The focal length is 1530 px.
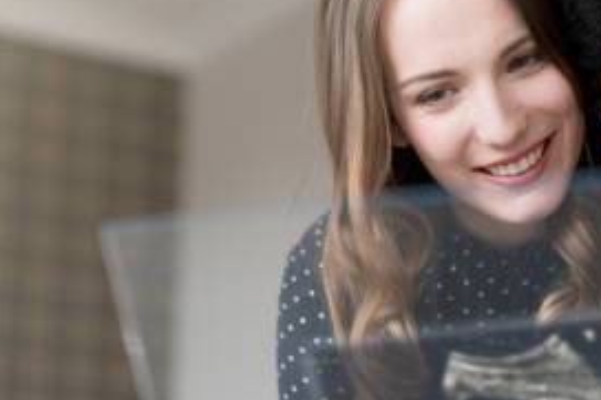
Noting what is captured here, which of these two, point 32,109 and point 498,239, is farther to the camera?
point 32,109

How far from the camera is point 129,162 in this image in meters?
2.49

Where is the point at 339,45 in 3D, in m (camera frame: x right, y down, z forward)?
(0.01, -0.06, 0.58)

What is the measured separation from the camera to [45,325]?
2.35 meters

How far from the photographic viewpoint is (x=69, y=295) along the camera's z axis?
7.83ft

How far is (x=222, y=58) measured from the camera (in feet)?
8.12

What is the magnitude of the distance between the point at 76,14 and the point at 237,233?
195 centimetres

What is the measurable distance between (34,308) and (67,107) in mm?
326

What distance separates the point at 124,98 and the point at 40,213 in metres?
0.25

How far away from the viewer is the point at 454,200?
0.53 meters

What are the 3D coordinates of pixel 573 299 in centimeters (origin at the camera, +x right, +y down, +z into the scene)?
(9, 3, 50)

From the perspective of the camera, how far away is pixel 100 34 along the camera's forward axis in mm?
2478

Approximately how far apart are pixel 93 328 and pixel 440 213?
1912mm

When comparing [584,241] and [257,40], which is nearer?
[584,241]

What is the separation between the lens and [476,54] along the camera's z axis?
54 cm

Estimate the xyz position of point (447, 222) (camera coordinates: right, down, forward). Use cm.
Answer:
(5, 1, 53)

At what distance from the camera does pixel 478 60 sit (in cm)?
54

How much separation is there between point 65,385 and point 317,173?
6.04 ft

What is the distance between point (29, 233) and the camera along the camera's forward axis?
2362 mm

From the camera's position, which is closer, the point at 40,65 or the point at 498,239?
the point at 498,239

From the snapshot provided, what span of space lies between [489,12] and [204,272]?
0.45ft
